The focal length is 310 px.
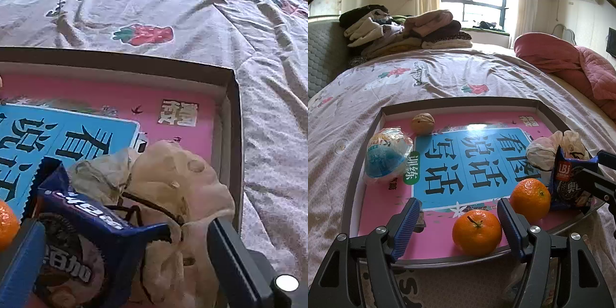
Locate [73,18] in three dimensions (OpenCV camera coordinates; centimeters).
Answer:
(-10.9, -18.9, 38.2)

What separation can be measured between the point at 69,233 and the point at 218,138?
14.3cm

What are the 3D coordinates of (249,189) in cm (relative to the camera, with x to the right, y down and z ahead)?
(6.7, 2.5, 20.4)

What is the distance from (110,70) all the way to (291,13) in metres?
0.335

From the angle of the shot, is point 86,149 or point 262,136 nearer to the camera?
point 86,149

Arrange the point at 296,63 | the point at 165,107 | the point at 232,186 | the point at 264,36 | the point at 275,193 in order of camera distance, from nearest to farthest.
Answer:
the point at 232,186 → the point at 275,193 → the point at 165,107 → the point at 296,63 → the point at 264,36

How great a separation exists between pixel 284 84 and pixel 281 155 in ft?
0.340

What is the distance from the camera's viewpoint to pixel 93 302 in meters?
0.114

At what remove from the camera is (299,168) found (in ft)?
0.708

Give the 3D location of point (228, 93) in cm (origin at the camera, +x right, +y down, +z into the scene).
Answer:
(6.4, -5.1, 25.2)

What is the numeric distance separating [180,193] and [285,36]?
1.054ft

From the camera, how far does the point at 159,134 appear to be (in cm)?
23.3

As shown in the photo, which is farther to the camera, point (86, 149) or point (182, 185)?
point (86, 149)

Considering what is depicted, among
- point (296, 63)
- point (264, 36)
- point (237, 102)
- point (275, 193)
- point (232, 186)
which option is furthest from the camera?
point (264, 36)

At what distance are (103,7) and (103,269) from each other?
39.5 cm

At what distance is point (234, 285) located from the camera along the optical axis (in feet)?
0.288

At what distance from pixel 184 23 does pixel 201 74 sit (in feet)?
0.512

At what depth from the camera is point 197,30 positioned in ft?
1.201

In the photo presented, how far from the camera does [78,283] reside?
11.7cm

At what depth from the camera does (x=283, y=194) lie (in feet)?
0.656

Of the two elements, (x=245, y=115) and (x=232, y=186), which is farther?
(x=245, y=115)

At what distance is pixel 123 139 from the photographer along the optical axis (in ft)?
0.751

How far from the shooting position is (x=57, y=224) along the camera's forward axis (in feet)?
0.407
